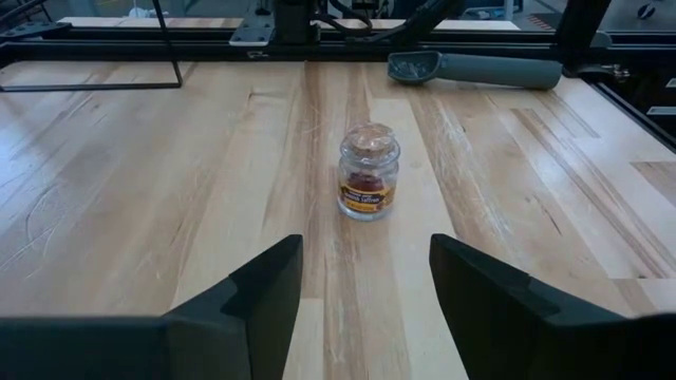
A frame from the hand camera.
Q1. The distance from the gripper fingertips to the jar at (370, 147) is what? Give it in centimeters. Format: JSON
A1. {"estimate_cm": 11.6}

